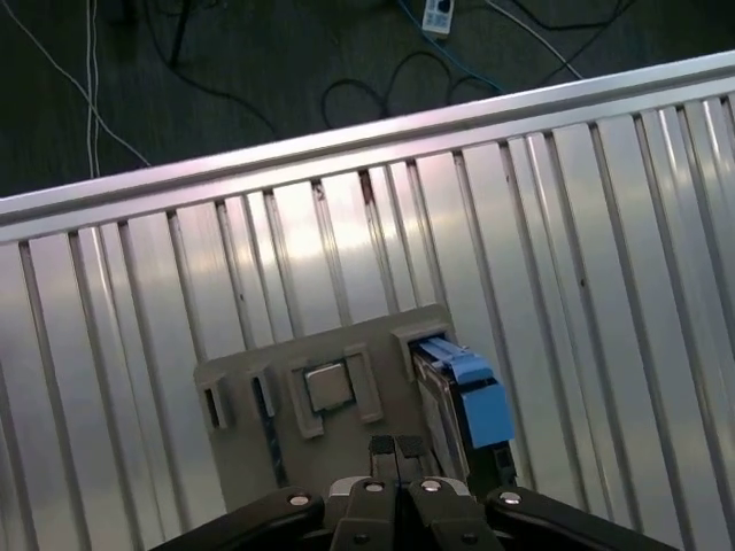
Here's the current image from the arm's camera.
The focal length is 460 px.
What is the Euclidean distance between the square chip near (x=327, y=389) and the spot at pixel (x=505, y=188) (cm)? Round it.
22
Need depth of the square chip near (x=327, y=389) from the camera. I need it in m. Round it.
0.35
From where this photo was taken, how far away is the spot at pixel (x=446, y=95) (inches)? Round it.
48
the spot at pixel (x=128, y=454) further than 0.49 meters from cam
nope
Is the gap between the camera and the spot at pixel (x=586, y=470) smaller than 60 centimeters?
yep
